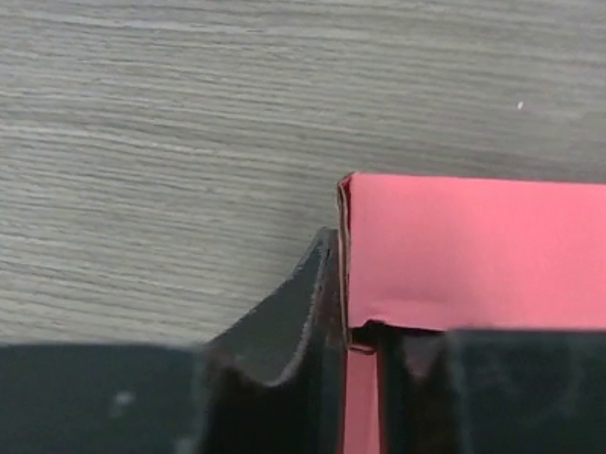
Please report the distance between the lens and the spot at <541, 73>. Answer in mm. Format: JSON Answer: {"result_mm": 163}
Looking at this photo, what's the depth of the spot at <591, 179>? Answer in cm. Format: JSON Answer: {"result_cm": 15.8}
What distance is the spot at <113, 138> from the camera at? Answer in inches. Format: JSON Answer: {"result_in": 7.2}
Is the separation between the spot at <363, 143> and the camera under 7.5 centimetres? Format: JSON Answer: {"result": false}
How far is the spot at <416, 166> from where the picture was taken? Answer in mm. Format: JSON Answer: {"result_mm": 167}
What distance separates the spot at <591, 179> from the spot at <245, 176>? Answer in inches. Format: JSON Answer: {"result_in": 3.9}
